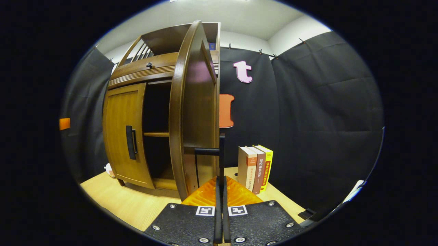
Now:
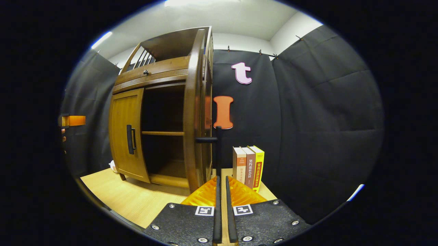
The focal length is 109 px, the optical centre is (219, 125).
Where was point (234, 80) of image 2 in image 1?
[235, 79]
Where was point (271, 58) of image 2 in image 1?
[270, 58]
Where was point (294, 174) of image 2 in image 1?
[293, 171]
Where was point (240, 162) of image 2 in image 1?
[251, 162]
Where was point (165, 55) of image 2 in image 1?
[163, 49]
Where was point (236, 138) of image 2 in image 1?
[237, 137]
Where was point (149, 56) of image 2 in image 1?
[148, 50]
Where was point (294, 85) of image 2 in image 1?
[294, 86]
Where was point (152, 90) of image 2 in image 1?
[154, 85]
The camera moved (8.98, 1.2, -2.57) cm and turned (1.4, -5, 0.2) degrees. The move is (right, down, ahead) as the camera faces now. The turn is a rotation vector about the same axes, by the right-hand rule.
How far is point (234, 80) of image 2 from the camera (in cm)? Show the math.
In image 1: (235, 79)
Lens distortion: too large to triangulate
Depth by eye ≈ 99.3 cm
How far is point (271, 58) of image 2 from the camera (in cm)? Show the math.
In image 1: (270, 58)
Lens distortion: too large to triangulate
Depth by eye ≈ 107.0 cm
